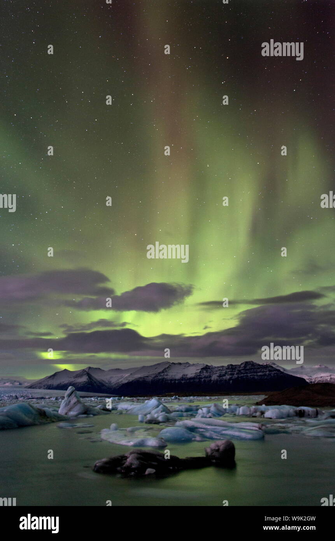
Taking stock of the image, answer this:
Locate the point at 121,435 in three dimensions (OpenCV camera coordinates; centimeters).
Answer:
(-258, 935, 1970)

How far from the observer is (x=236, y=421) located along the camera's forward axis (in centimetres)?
2617

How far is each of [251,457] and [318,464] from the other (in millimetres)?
3091

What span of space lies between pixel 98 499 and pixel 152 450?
2.81 meters

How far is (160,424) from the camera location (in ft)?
83.3

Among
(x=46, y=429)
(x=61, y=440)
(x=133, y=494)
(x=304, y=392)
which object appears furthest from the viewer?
(x=304, y=392)

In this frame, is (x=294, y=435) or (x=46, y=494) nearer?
(x=46, y=494)

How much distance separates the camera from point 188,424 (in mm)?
21953

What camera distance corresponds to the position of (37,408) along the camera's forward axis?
26.3 metres

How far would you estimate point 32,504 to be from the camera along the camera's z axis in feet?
45.1

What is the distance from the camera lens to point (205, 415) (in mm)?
29469

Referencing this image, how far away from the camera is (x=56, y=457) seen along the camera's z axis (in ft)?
55.7

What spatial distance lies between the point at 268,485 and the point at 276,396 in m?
27.8

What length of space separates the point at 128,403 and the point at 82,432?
2008 cm

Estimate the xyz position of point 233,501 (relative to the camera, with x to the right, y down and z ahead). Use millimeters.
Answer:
(2558, 9000, 13547)

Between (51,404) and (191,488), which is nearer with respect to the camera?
(191,488)

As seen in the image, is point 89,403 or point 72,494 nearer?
point 72,494

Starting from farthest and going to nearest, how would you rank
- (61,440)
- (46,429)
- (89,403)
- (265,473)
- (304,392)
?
(89,403) > (304,392) > (46,429) > (61,440) > (265,473)

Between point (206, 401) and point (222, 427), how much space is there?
122ft

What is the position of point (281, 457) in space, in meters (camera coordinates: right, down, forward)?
(5.56, 9.08, 16.94)

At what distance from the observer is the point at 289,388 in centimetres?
4122

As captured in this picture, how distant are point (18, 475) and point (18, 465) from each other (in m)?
1.00

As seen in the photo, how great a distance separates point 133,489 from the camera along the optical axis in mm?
12703
